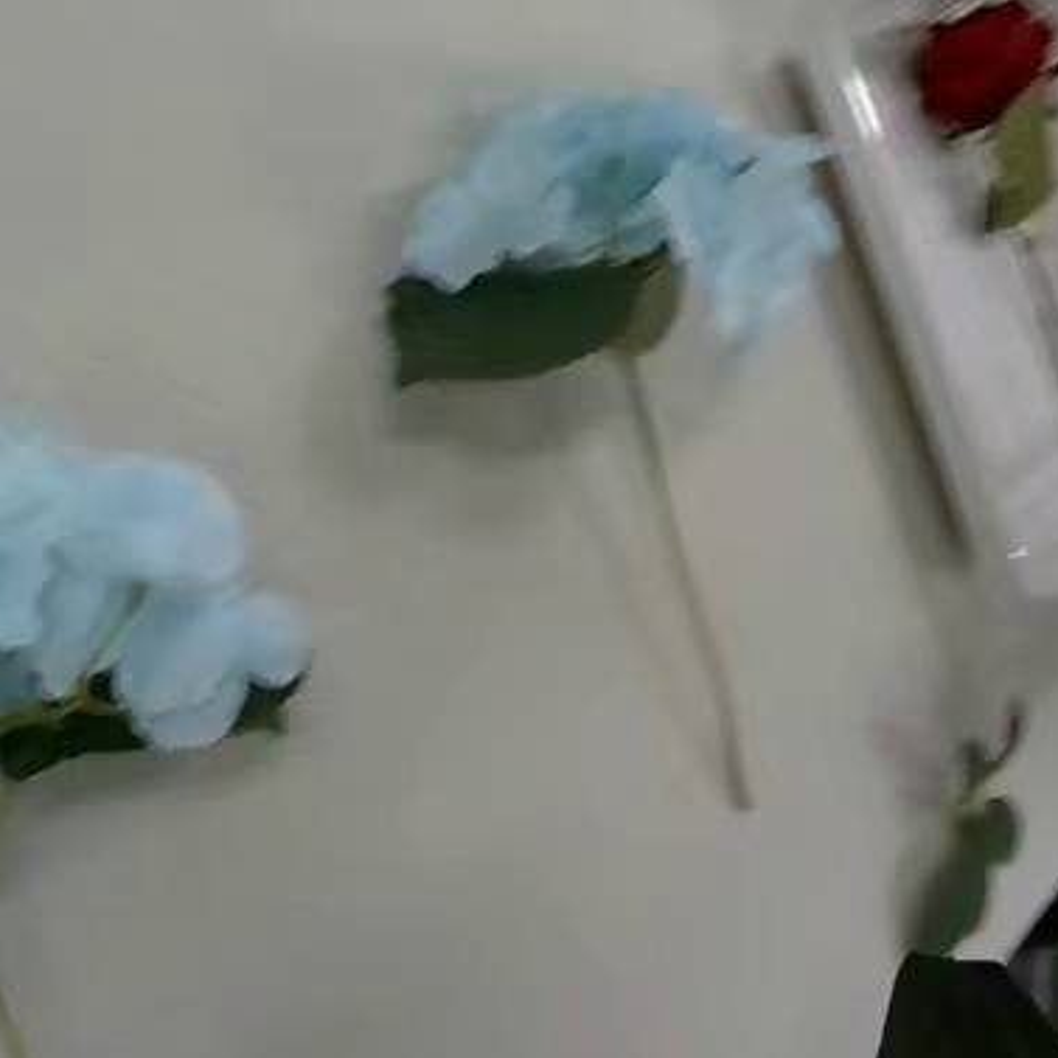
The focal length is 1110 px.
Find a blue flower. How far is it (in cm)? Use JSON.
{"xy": [750, 225], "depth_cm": 38.4}
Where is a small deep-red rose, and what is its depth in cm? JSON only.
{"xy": [975, 68], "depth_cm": 61.8}
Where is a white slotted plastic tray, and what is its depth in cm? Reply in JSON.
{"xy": [989, 349], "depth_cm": 66.2}
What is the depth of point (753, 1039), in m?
0.45
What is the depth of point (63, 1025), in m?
0.30
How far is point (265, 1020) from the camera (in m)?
0.34
